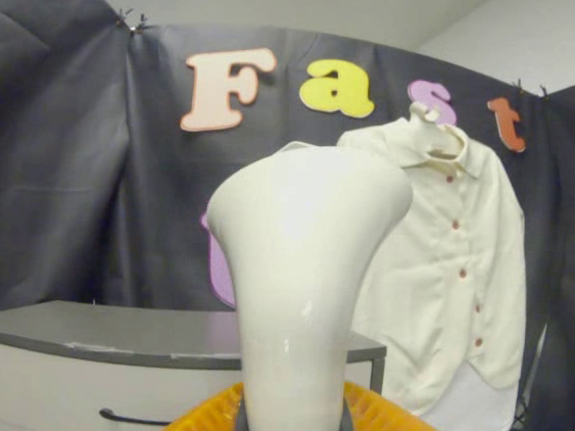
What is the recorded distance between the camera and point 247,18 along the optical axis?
6.163 feet

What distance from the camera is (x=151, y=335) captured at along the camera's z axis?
0.370 metres

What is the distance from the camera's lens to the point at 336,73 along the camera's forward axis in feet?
3.200

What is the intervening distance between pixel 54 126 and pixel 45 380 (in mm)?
618

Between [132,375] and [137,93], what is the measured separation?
82.3cm

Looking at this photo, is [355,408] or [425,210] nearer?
[355,408]

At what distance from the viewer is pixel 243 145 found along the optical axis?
867 mm

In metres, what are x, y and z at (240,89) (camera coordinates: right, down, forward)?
(-0.134, -0.414, 0.887)

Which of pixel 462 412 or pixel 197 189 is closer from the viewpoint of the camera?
pixel 462 412

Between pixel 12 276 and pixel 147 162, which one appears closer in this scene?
pixel 12 276

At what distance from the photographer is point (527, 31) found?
1.317 metres

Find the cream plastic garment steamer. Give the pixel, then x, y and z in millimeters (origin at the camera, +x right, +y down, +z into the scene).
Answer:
[294,288], at (2, 27, 107)

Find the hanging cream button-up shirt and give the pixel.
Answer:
(458, 268)

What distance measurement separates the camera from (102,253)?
2.260 ft

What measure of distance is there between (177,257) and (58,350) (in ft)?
1.814

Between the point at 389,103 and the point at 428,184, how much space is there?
0.561m

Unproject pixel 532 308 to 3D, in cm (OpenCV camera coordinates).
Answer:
(92.6, 38.4, 96.7)

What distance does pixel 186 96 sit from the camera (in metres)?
0.853

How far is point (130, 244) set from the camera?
28.78 inches
